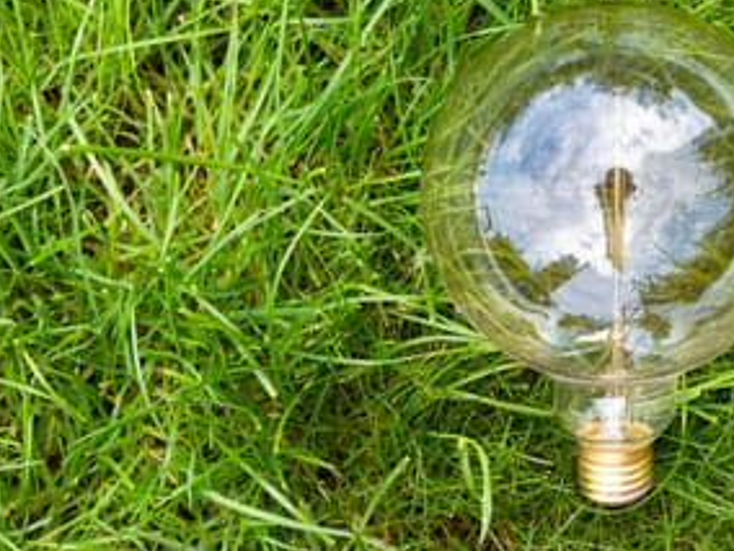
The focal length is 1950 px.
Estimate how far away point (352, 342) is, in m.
0.79
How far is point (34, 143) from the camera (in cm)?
77.7
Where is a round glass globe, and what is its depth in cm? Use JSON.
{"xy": [613, 192], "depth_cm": 63.1}
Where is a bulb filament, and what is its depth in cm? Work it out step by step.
Position in the image: (616, 254)
Opposite edges: (613, 169), (618, 373)
Size in the image = √((618 − 613)² + (373 − 169)²) = 204 px
True size ≈ 6.6 cm
Distance from the camera = focal length × true size ÷ size in the image = 1950 × 6.6 ÷ 204 = 63.1 cm
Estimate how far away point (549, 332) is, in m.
0.66
